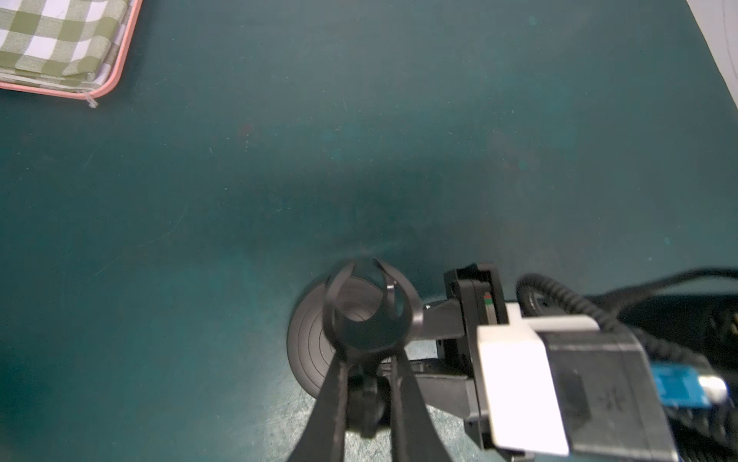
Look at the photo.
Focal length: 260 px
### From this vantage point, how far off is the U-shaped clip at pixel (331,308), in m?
~0.099 meters

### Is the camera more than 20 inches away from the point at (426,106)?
No

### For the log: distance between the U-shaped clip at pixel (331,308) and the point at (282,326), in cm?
~18.7 centimeters

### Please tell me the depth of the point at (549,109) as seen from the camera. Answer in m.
~0.352 meters

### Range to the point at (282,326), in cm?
~25.9 centimeters

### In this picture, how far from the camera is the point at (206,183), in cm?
~27.6 centimeters

